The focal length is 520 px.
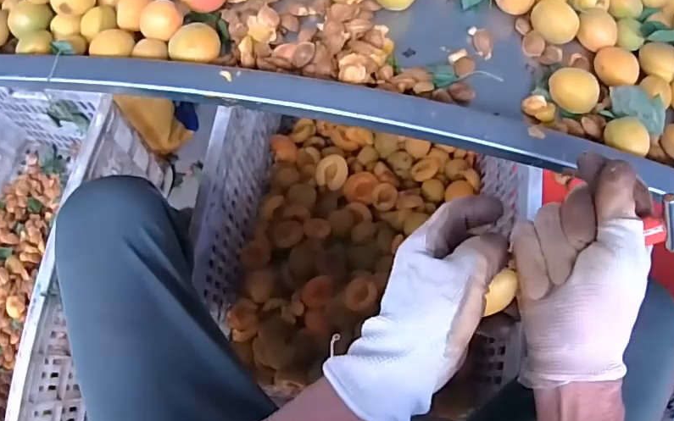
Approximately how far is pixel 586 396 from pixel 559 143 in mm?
192

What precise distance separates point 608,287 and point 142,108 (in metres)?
0.666

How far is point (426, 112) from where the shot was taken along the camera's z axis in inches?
14.53

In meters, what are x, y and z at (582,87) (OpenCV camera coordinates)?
(0.207, -0.109, 0.400)

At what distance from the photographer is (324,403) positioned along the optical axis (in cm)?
26.6

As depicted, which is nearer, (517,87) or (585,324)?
(585,324)

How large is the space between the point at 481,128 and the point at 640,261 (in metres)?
0.157

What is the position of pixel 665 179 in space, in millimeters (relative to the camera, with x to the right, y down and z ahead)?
(261, -33, 356)

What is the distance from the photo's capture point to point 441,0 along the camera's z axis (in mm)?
476

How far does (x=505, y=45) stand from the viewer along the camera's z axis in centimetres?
45.6

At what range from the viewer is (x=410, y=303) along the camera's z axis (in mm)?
271

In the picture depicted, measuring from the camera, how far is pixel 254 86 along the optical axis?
37.9 centimetres

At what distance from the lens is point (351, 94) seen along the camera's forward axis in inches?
14.64

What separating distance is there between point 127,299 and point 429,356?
0.740ft

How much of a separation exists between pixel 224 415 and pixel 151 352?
75mm

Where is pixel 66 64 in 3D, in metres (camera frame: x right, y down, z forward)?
(-0.228, -0.130, 0.388)

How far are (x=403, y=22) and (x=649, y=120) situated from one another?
0.239 metres

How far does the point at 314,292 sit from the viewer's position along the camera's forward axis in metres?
0.650

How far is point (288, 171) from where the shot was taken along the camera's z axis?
776 millimetres
